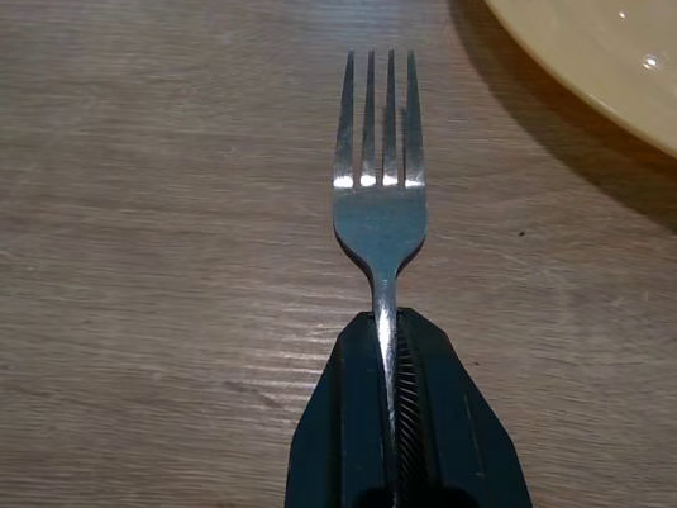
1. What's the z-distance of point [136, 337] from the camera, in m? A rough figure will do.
0.11
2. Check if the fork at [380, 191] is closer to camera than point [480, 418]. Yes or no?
no
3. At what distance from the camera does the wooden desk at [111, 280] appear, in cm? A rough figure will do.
12
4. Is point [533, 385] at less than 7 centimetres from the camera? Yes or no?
no
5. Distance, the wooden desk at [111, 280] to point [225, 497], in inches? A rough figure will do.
2
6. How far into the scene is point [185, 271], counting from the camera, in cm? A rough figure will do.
12
